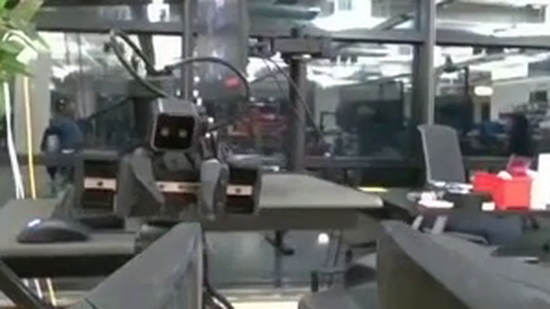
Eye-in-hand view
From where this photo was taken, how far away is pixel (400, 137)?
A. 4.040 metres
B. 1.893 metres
A. 4.040 metres
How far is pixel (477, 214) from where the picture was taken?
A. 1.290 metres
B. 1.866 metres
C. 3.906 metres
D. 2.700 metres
D. 2.700 metres
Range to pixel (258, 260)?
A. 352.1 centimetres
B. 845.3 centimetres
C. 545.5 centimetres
A. 352.1 centimetres
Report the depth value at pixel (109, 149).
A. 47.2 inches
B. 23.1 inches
B. 23.1 inches
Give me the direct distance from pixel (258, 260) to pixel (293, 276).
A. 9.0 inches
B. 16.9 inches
A. 9.0 inches
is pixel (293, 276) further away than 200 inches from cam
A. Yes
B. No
B. No
